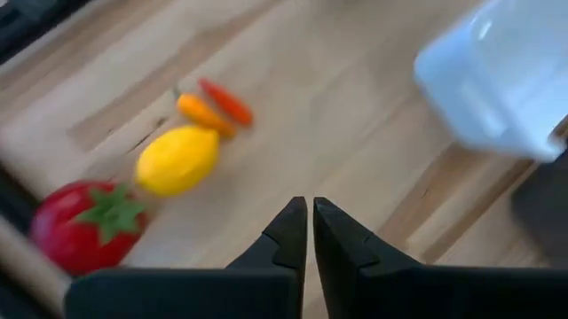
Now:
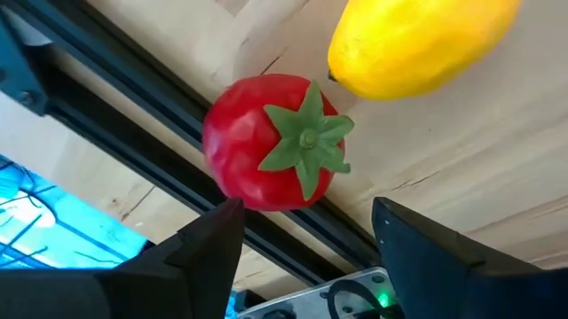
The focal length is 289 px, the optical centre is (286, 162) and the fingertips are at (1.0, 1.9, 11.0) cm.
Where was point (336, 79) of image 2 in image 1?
[137, 183]
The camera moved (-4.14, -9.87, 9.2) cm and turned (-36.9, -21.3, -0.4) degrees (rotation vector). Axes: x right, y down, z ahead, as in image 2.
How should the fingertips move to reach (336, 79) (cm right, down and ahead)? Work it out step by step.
Match in image 1: (137, 183)
Lens distortion: small
Corrected for the turn = (137, 183) rotated by (36.9, 21.3, 0.4) degrees = (246, -17)
Shift in y = -17 − 79 = -96 px
Pixels from centre = -17 − 162 = -179 px
Depth = (focal length × move down − pixels from centre × move ahead) / shift = (289 × (-9.87) − (-179) × 9.2) / (-96) = (-2852.43 − (-1646.8)) / (-96) = -1205.63 / (-96) = 12.6 cm
Right of the camera = (x − centre x) × depth / focal length = (336 − 286) × 12.6 / 289 = 2.2 cm
Down from the camera = (y − centre y) × depth / focal length = (79 − 162) × 12.6 / 289 = -3.6 cm
From the fingertips = (right, down, depth) − fingertips = (2.2, -3.6, 12.6) − (1.0, 1.9, 11.0) = (1.2, -5.5, 1.6) cm
Between the fingers? no
